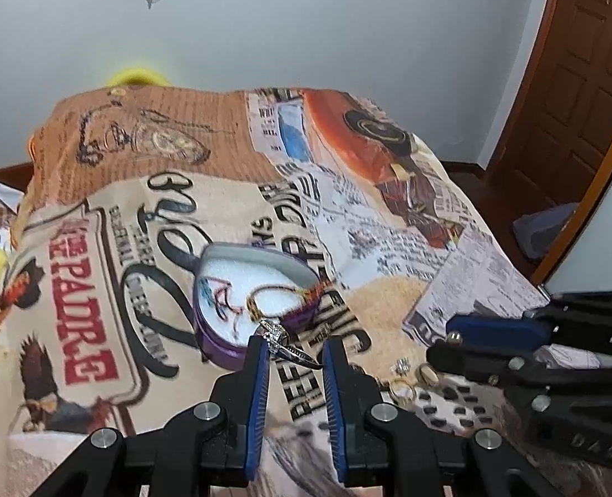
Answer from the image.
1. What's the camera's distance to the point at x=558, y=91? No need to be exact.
1.4 metres.
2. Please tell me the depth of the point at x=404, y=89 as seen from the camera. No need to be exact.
1.5 metres.
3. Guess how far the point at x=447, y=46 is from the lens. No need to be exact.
1.4 metres.
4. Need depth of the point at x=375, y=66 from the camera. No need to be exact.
1.4 metres.
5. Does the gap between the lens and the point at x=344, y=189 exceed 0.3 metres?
Yes.
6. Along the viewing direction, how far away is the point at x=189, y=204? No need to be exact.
0.4 metres.
